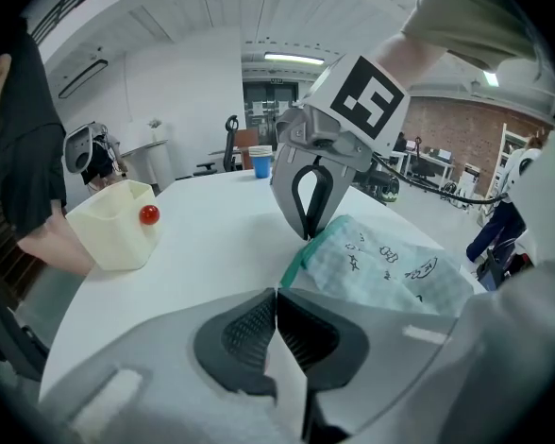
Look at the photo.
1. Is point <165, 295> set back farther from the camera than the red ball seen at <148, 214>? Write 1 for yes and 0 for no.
0
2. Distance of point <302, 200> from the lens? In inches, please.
about 12.0 inches
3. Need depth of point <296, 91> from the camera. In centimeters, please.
about 348.5 centimeters
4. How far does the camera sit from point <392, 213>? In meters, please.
about 0.251 meters
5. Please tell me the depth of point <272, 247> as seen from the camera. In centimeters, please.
about 18.6 centimeters
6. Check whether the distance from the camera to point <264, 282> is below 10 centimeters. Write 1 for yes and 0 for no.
0
